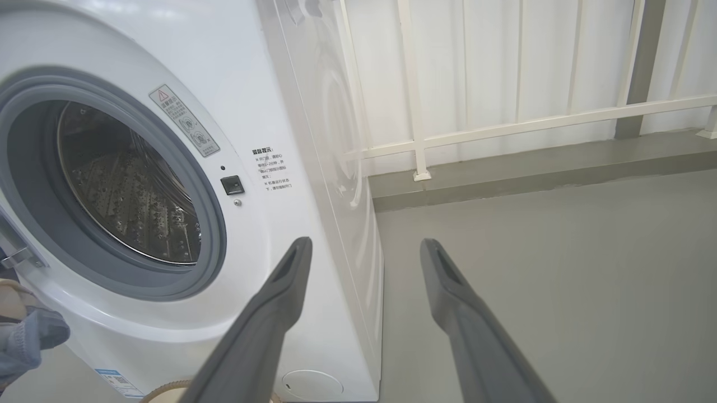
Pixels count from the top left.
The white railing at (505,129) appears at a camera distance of one thousand one hundred sixty millimetres.
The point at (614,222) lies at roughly eight hundred forty millimetres from the camera.
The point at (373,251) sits six hundred ninety-three millimetres from the camera.
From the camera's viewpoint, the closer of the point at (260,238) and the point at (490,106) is the point at (260,238).
